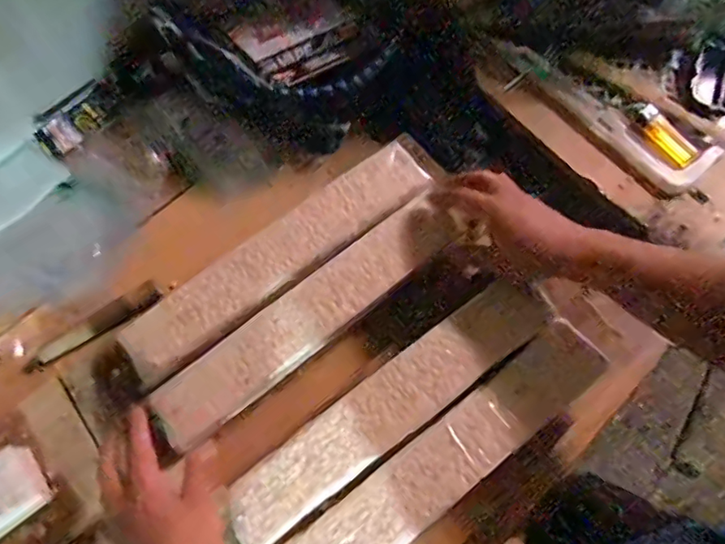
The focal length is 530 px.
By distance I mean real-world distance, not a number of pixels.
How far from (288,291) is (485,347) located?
206 mm

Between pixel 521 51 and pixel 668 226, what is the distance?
26.1 centimetres

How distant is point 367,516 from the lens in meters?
0.471

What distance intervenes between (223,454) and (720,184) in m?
0.618

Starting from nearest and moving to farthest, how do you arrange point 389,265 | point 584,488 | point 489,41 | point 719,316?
point 719,316
point 584,488
point 389,265
point 489,41

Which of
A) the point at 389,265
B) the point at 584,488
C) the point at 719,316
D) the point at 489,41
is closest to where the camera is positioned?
the point at 719,316

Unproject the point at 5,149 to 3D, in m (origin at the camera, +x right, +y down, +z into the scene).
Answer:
(-0.431, -0.147, 0.638)

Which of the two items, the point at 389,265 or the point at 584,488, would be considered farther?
the point at 389,265

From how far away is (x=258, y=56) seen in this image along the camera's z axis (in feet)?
2.000

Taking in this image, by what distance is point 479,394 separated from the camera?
0.507m

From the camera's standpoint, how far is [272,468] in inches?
19.45

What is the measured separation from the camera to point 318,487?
0.485m

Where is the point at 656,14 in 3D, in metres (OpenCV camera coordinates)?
(0.349, -0.306, 0.626)

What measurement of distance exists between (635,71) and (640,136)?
0.094 metres

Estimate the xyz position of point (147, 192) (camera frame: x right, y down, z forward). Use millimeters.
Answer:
(-267, -98, 655)

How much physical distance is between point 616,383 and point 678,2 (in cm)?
46.9

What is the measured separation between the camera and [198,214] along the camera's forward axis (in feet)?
2.177

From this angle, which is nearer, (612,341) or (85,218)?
(612,341)

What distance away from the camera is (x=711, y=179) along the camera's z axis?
1.981ft

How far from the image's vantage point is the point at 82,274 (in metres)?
0.620

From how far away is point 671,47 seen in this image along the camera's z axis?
639 millimetres

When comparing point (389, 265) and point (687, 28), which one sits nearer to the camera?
point (389, 265)

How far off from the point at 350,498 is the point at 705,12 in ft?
2.252
